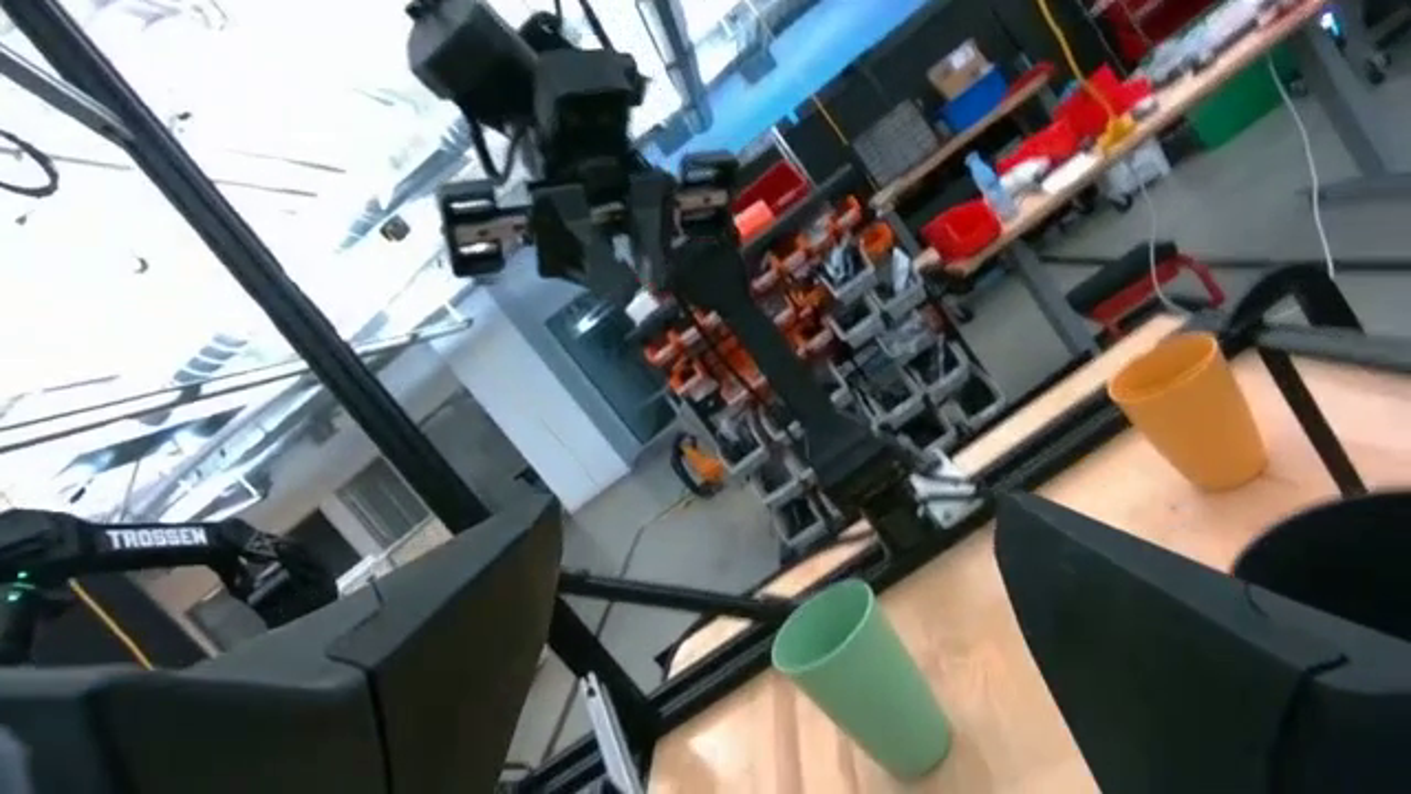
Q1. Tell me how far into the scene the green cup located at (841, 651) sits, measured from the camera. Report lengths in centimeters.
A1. 46.2cm.

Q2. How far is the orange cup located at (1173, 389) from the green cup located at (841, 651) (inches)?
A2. 12.0in.

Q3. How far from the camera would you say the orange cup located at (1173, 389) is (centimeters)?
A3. 50.7cm.

